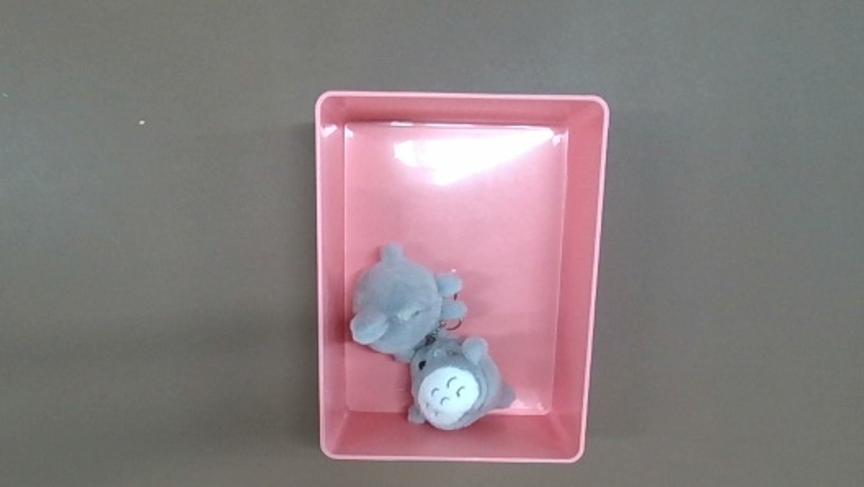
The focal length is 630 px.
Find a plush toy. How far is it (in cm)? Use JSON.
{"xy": [402, 301], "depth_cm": 57.9}
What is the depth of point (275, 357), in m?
0.661
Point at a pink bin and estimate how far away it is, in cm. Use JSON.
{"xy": [485, 182], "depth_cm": 62.3}
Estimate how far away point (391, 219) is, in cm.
63.3
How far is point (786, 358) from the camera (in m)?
0.656
